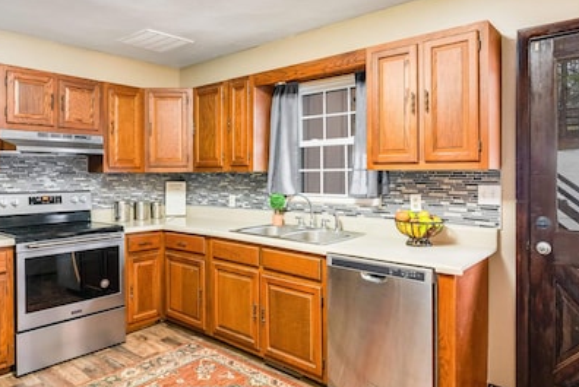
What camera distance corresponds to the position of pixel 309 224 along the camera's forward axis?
364 centimetres

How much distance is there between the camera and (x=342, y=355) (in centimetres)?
264

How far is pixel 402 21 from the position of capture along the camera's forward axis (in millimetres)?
3000

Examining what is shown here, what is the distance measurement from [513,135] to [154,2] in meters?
2.32

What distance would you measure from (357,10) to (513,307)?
2088 millimetres

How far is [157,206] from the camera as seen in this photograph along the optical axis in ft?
14.6

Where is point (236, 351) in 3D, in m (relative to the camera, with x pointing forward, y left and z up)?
(3.33, 0.39, -1.12)

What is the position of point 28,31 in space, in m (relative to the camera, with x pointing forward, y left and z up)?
(3.33, 2.01, 1.25)

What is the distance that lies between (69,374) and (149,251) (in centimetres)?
107

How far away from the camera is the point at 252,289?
3149 millimetres

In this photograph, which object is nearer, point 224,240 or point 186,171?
point 224,240

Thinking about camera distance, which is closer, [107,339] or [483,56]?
[483,56]

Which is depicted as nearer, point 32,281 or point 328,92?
point 32,281

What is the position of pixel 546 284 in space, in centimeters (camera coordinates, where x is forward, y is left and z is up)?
(258, -137, -48)

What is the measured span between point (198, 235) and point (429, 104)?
193 cm

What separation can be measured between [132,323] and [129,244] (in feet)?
2.05

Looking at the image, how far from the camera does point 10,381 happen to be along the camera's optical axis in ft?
9.27

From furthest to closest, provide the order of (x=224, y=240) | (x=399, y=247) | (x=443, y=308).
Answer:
(x=224, y=240) → (x=399, y=247) → (x=443, y=308)

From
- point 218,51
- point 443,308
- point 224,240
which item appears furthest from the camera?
point 218,51

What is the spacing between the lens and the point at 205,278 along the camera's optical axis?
3.48m

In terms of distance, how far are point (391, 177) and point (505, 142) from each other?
751 mm

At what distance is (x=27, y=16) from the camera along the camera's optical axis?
3014mm

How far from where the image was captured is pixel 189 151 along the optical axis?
162 inches
